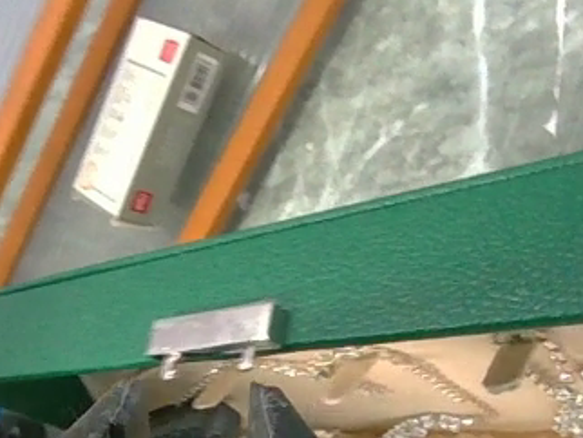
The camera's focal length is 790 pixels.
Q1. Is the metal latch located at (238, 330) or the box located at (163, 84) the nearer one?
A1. The metal latch is nearer.

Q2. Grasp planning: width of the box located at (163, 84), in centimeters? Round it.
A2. That'd be about 6 centimeters.

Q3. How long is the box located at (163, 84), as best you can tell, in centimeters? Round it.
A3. It's 11 centimeters long.

